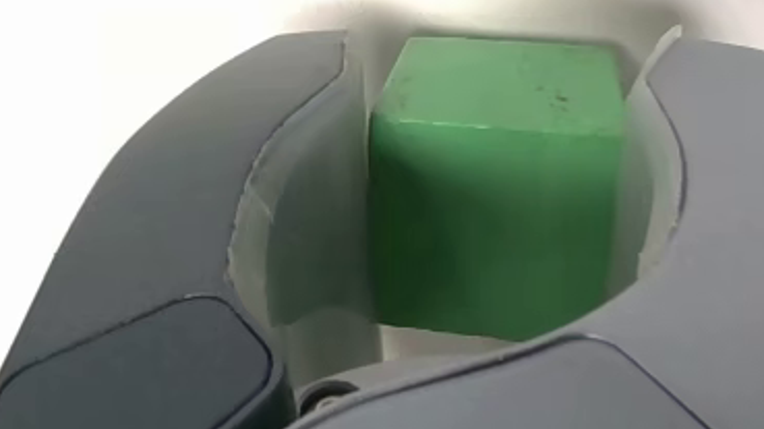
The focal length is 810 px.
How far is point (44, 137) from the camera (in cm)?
20.3
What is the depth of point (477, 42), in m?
0.156
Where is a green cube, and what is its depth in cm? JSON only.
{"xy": [497, 137], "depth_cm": 12.1}
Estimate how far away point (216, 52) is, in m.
0.186
